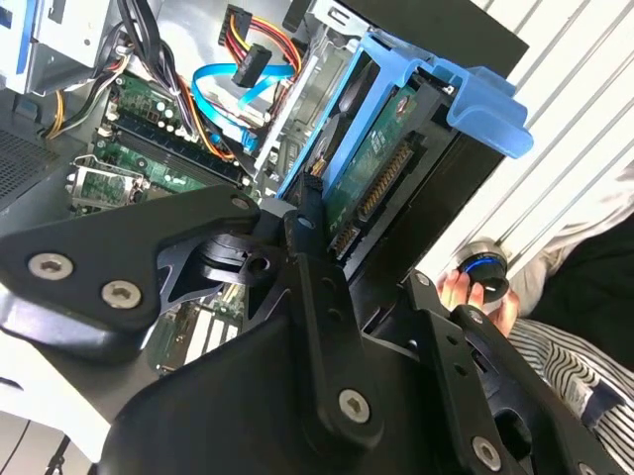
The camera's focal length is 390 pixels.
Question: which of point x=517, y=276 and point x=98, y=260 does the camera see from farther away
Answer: point x=517, y=276

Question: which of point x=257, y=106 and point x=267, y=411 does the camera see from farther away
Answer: point x=257, y=106

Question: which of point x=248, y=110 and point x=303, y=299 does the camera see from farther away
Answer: point x=248, y=110

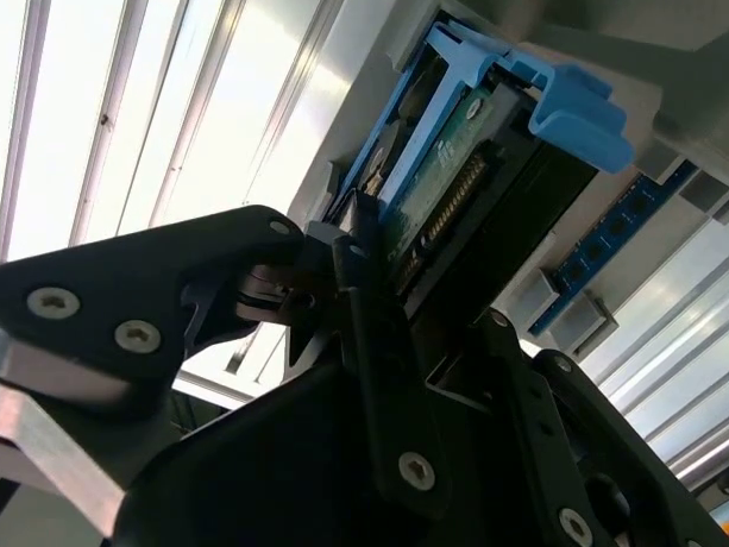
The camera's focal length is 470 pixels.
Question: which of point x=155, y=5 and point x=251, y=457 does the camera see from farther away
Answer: point x=155, y=5

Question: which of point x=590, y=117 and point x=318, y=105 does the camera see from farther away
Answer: point x=318, y=105

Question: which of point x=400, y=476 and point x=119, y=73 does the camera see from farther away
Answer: point x=119, y=73

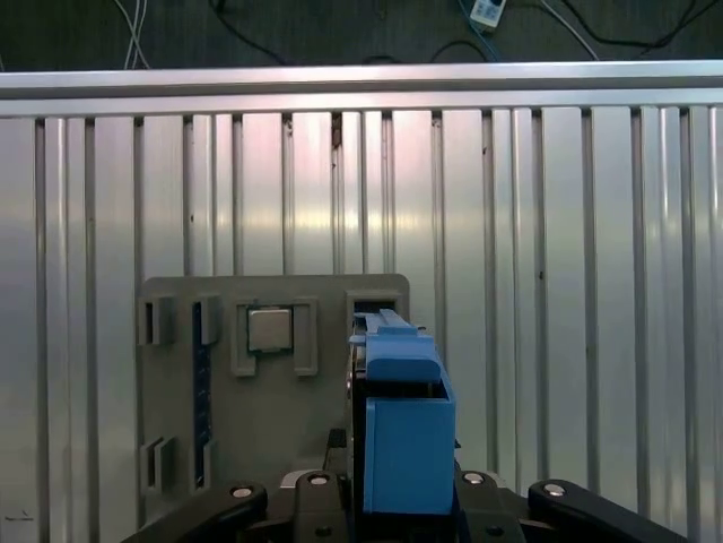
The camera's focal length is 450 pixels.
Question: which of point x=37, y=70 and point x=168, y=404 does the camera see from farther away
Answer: point x=37, y=70

